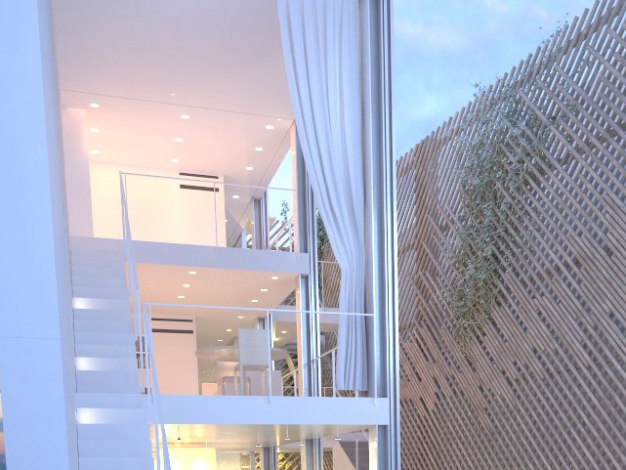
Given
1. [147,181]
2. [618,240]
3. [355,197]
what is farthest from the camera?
[147,181]

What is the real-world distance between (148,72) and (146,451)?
3201 mm

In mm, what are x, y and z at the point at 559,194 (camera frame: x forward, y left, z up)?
(6751, -1901, 308)

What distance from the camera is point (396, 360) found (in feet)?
16.7

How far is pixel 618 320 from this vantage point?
5731 millimetres

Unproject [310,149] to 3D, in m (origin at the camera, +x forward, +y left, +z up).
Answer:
(5.41, 0.01, 0.46)

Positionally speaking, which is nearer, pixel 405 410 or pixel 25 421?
pixel 25 421

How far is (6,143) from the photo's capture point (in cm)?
295

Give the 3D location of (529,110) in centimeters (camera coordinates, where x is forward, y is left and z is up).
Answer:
(719, -173, 92)

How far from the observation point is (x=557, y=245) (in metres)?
6.43

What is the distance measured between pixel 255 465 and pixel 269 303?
124 inches

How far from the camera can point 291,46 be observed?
558 centimetres

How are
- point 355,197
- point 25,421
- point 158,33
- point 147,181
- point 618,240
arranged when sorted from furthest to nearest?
point 147,181
point 158,33
point 618,240
point 355,197
point 25,421

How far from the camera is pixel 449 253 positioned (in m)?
7.78

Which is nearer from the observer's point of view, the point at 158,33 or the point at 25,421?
the point at 25,421

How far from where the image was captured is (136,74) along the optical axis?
6700 millimetres

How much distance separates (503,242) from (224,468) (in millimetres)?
4821

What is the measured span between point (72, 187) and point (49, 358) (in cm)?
442

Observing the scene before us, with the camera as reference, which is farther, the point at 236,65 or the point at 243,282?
the point at 243,282

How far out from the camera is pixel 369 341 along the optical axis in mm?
5183

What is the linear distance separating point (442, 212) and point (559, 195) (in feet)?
5.71

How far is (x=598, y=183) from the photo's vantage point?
245 inches

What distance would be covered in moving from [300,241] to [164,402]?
9.04ft
